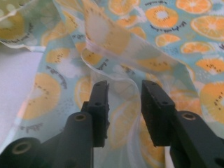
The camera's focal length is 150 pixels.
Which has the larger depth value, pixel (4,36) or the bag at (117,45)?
The farther one is pixel (4,36).

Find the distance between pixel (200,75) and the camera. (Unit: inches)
Close to 5.8 in.

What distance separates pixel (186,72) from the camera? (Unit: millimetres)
130 mm.

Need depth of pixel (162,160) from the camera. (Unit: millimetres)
I'd estimate 90 mm.

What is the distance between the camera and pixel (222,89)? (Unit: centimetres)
Roughly 13.8 cm.

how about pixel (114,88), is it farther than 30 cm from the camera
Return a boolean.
False

